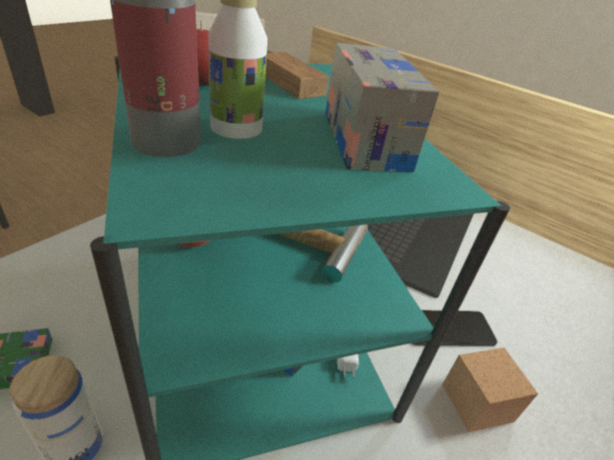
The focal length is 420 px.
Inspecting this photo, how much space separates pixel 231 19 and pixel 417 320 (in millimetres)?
362

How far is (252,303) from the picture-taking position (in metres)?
0.468

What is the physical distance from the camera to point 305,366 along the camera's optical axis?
2.017ft

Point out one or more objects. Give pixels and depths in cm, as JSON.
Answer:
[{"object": "jar", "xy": [57, 409], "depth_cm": 40.5}, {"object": "box", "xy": [378, 108], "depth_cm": 34.2}, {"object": "bottle", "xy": [237, 70], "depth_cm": 35.9}]

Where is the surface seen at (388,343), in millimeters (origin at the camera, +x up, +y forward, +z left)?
(-122, 447, -88)

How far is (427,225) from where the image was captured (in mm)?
935

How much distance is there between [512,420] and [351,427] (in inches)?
9.15

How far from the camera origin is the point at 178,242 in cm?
27.9

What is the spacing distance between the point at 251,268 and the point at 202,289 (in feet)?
0.217

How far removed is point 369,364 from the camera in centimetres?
63.2

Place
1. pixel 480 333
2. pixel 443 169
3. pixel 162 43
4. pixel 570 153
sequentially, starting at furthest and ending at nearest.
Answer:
1. pixel 570 153
2. pixel 480 333
3. pixel 443 169
4. pixel 162 43

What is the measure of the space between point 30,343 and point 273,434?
0.355 m

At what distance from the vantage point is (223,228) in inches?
11.31

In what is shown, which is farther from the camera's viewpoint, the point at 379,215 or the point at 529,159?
the point at 529,159

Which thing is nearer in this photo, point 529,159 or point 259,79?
point 259,79

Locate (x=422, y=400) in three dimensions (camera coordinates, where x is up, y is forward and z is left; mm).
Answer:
(-247, 601, -167)

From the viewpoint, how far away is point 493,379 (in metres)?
0.554

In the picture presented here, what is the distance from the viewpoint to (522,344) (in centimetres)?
70.7
